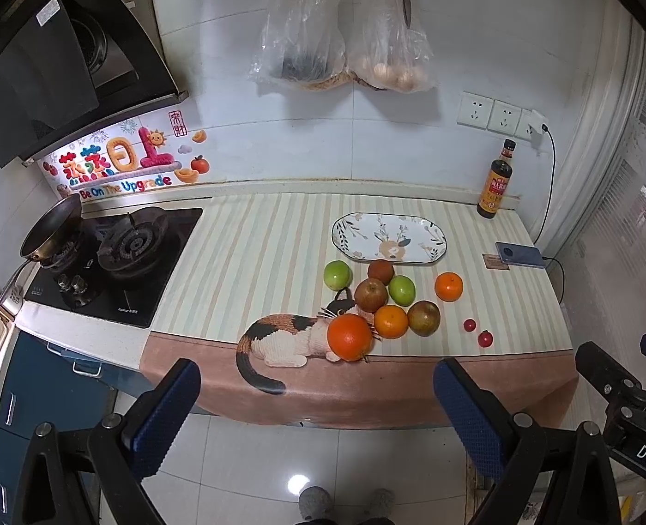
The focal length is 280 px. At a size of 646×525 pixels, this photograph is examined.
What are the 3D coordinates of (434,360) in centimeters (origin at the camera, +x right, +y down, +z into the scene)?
(20.8, 17.9, 47.2)

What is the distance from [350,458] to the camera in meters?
0.960

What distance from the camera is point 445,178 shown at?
0.725 meters

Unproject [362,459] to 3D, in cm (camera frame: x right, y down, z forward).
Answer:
(17.1, 81.1, 95.5)

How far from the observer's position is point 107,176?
0.754 m

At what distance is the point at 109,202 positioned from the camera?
82.9 centimetres

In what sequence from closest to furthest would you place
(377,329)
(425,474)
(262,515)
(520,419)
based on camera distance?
(520,419)
(377,329)
(262,515)
(425,474)

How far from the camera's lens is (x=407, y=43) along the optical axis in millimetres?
395

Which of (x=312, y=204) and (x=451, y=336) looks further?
(x=312, y=204)

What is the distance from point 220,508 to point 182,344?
926 mm

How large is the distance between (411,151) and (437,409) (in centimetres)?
61.2

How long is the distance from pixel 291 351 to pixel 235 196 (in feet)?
1.703

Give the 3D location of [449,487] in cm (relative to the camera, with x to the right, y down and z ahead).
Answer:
(55.5, 95.0, 83.2)

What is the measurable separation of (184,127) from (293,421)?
79.3cm

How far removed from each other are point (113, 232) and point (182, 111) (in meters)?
0.412

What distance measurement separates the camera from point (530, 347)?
0.468 m

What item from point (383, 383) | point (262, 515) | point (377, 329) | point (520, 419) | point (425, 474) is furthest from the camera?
point (425, 474)

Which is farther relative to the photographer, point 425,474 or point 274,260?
point 425,474

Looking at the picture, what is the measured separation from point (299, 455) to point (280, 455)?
0.271 feet

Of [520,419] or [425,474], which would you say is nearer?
[520,419]

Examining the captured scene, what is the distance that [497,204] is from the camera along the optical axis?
68.1 centimetres

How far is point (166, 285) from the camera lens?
601 millimetres

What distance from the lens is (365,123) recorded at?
630mm
